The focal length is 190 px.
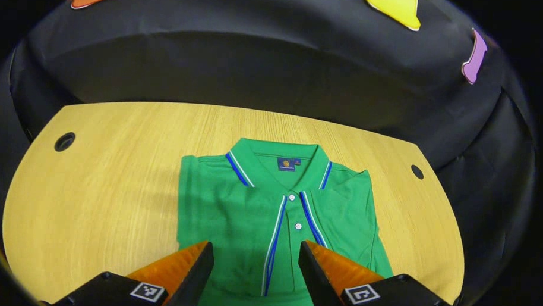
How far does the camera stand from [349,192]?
0.892 ft

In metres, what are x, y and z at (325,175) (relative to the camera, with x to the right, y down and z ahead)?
(0.086, 0.039, 0.293)

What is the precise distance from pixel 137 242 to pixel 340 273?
0.644 feet

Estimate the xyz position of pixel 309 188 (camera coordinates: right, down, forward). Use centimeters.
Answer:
(5.5, 5.7, 26.4)

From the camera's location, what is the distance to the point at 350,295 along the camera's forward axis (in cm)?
5.6

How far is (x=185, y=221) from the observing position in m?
0.187

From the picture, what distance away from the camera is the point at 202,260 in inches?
4.21

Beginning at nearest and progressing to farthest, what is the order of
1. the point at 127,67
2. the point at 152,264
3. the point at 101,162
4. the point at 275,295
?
the point at 152,264 → the point at 275,295 → the point at 101,162 → the point at 127,67

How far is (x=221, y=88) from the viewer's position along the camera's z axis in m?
0.344

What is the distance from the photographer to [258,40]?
10.67 inches

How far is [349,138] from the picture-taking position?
0.418 m

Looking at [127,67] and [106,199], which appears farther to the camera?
[127,67]

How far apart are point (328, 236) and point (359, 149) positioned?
0.255 metres

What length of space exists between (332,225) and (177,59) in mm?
392

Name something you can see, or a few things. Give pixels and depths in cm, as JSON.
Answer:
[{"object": "wooden bench", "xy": [110, 191], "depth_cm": 17.8}]

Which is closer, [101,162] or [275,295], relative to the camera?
[275,295]

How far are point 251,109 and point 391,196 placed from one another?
352mm

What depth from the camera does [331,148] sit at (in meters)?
0.367
